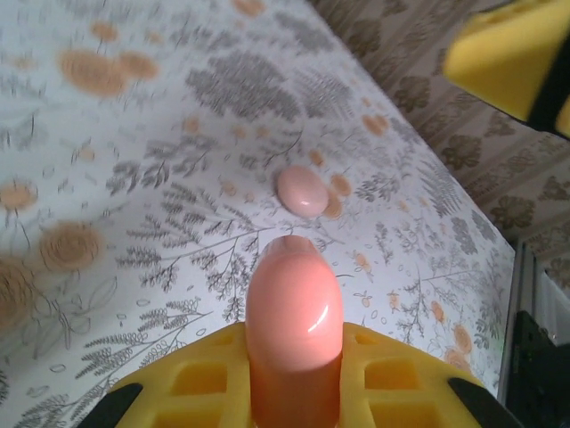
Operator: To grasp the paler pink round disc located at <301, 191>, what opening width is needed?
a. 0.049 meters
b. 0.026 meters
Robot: a. 0.049 meters
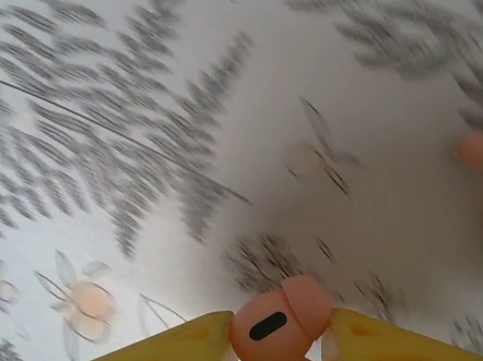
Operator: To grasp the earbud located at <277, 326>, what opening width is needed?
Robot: 0.015 meters
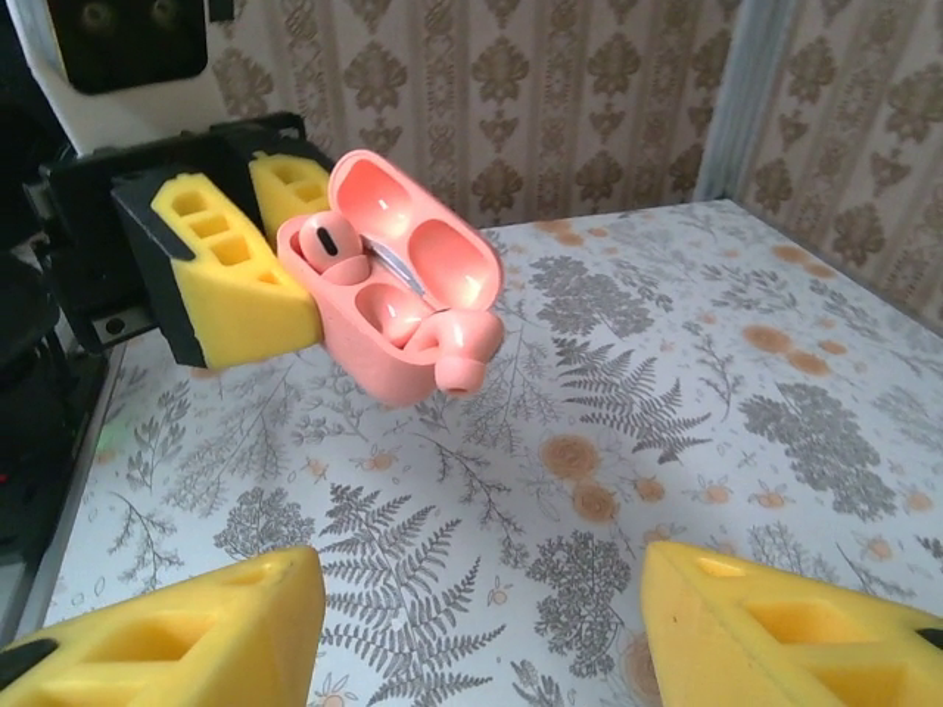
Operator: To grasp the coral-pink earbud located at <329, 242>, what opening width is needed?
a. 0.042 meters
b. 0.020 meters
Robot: b. 0.020 meters
